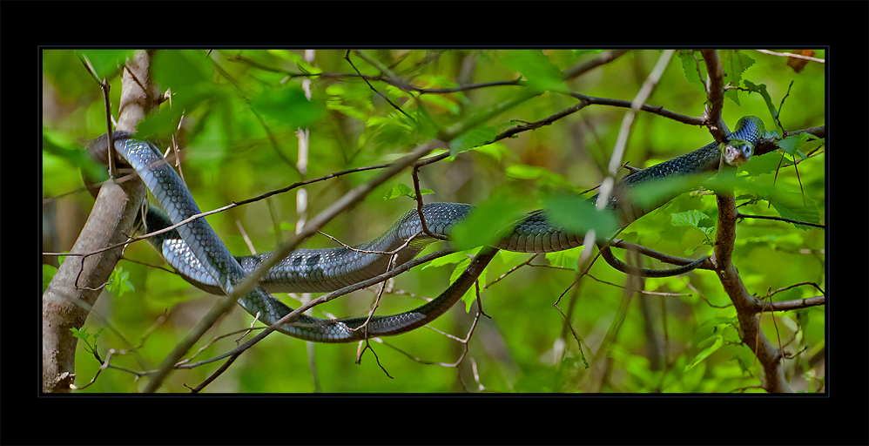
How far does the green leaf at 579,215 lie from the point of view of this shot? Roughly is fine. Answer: Depth: 578 mm.
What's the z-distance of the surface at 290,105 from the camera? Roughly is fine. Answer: Somewhere near 695 mm.
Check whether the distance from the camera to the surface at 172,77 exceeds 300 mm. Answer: yes
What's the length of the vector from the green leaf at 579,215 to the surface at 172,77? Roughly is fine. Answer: Looks like 389 mm.
